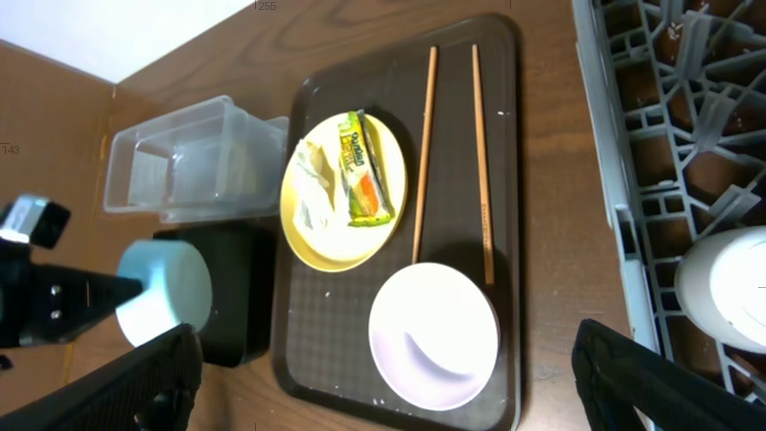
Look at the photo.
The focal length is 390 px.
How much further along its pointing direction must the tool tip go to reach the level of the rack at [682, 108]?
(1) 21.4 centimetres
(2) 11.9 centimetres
(1)
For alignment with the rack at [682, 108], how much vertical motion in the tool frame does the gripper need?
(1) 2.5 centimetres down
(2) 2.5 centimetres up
(2)
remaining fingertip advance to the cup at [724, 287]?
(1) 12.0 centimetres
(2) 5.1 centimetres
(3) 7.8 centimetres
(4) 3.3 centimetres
(3)
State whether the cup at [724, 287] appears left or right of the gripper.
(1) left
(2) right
(2)
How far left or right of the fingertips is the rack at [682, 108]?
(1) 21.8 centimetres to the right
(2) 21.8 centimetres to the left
(1)
